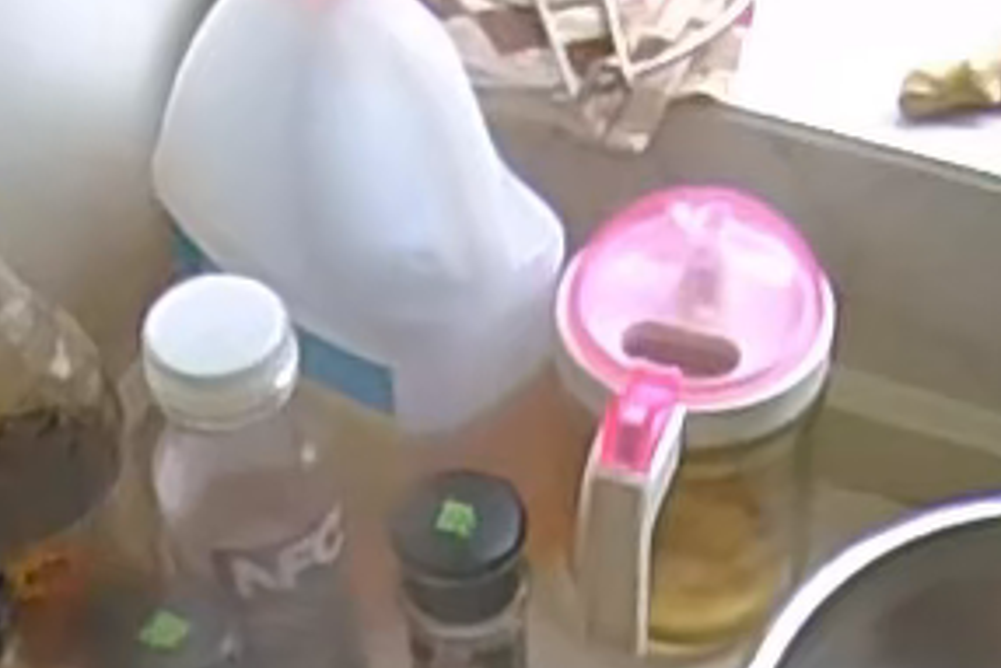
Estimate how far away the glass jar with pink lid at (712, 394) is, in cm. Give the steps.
Opposite edges: (688, 184), (688, 660)
Physical span ≈ 15.4 cm
Span in pixels = 660 − 184 = 476 px
Focal length ≈ 2000 px
Distance = focal length × physical span / span in pixels = 2000 × 15.4 / 476 = 64.7 cm
